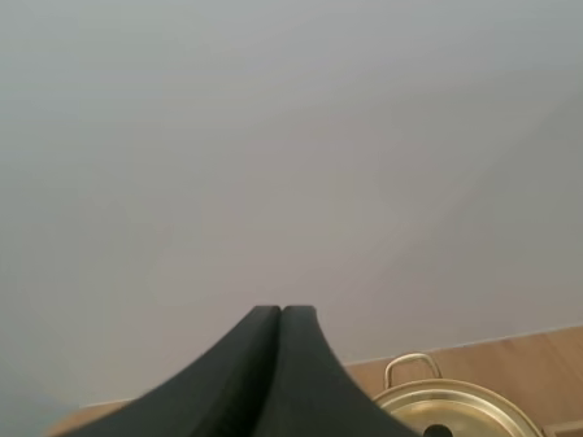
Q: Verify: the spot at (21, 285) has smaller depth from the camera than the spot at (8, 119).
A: No.
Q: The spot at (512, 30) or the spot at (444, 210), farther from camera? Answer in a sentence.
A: Of the two, the spot at (512, 30) and the spot at (444, 210), the farther is the spot at (444, 210).
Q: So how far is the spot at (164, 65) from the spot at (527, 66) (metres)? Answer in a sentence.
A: The actual distance between the spot at (164, 65) and the spot at (527, 66) is close to 0.335 meters.
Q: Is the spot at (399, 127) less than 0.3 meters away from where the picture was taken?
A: No.
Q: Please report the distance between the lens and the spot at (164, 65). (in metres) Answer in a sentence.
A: The spot at (164, 65) sits 0.457 meters from the camera.
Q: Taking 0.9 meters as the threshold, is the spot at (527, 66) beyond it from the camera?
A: No.
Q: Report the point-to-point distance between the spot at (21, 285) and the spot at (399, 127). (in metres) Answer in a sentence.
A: The Euclidean distance from the spot at (21, 285) to the spot at (399, 127) measures 0.434 meters.
